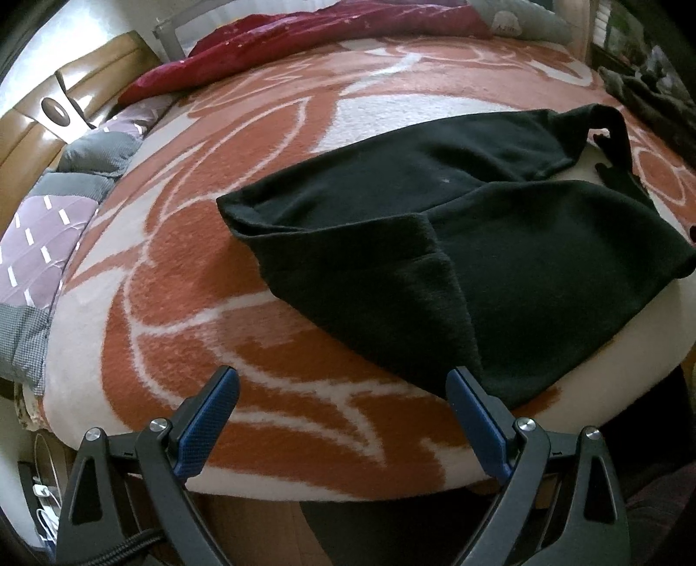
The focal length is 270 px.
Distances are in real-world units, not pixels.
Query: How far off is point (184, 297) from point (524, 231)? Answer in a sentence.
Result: The distance separating point (524, 231) and point (184, 297) is roughly 32.3 centimetres.
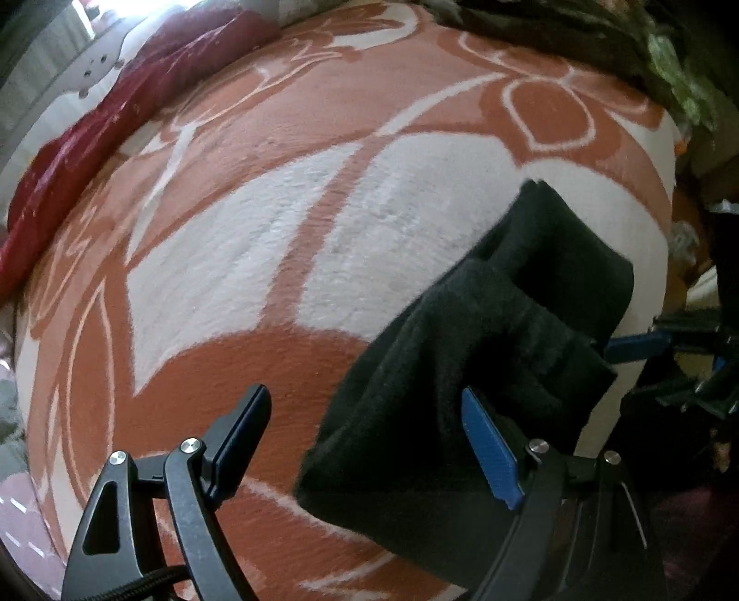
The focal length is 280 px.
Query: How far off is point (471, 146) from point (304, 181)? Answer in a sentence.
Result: The distance separating point (304, 181) and point (471, 146) is roughly 19.6 centimetres.
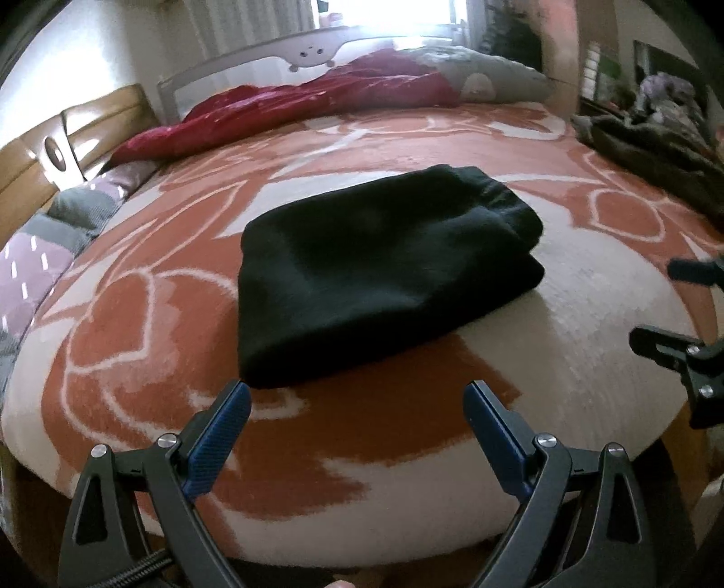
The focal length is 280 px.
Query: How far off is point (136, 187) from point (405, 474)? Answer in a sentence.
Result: The distance separating point (405, 474) and point (136, 187) is roughly 115.9 centimetres.
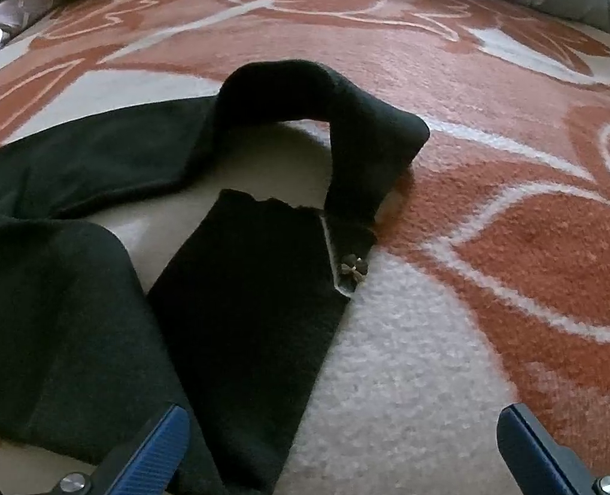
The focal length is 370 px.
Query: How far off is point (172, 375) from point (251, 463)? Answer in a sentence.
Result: The distance separating point (251, 463) and point (172, 375) is roughly 5.2 centimetres.
